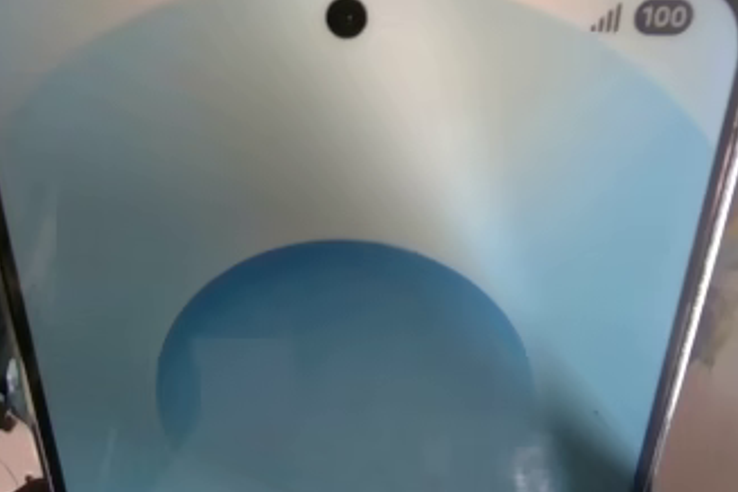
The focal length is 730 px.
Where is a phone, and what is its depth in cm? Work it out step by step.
Location: (357, 163)
Endpoints: (7, 303), (698, 303)
Apparent size = 698 - 7 = 691 px
Physical size ≈ 6.9 cm
Depth = focal length × physical size / apparent size = 730 × 6.9 / 691 = 7.3 cm
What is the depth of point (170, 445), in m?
0.081
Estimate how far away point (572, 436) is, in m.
0.079
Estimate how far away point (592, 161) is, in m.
0.067
